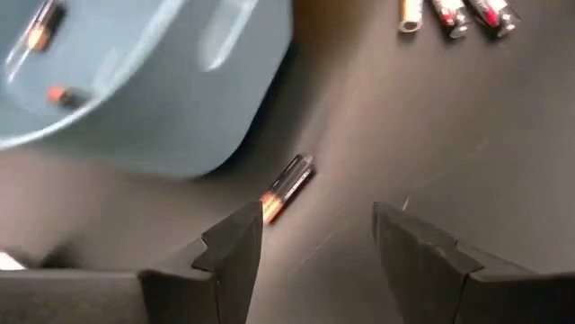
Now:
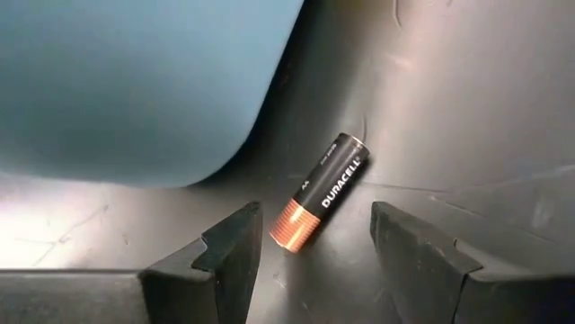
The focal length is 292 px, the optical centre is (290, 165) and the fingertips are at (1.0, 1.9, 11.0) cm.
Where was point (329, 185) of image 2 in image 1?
[291, 184]
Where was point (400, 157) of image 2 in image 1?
[334, 169]
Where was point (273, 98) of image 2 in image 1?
[256, 125]
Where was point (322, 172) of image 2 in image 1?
[286, 176]
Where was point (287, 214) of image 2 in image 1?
[263, 199]
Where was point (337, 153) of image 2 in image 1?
[297, 164]
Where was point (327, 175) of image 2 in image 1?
[289, 178]
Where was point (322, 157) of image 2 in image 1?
[286, 167]
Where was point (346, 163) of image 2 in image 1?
[301, 172]
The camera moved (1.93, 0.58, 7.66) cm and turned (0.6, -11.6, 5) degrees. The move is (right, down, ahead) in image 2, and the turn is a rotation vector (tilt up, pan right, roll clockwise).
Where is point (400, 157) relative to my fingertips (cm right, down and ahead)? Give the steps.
Match in image 1: (334, 169)
Lens distortion: small
Without the rotation = (334, 169) rotated by (-0.6, 11.6, -5) degrees = (398, 166)
Disparity in y = 166 - 157 = 9 px, too small to triangulate
Estimated depth ≈ 12.1 cm
Right of the camera = (x - centre x) * depth / focal length = (400 - 290) * 12.1 / 292 = 4.6 cm
Down from the camera = (y - centre y) * depth / focal length = (157 - 165) * 12.1 / 292 = -0.3 cm
Offset = (right, down, depth) - fingertips = (4.6, -0.3, 12.1) - (1.0, 1.9, 11.0) = (3.6, -2.2, 1.1) cm
Between the fingers? no
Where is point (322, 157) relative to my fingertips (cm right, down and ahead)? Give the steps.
Match in image 1: (286, 167)
Lens distortion: small, but there's too little parallax to triangulate reliably
Estimated depth ≈ 12.5 cm
Right of the camera = (x - centre x) * depth / focal length = (322 - 290) * 12.5 / 292 = 1.4 cm
Down from the camera = (y - centre y) * depth / focal length = (157 - 165) * 12.5 / 292 = -0.3 cm
Offset = (right, down, depth) - fingertips = (1.4, -0.3, 12.5) - (1.0, 1.9, 11.0) = (0.4, -2.2, 1.5) cm
Between the fingers? no
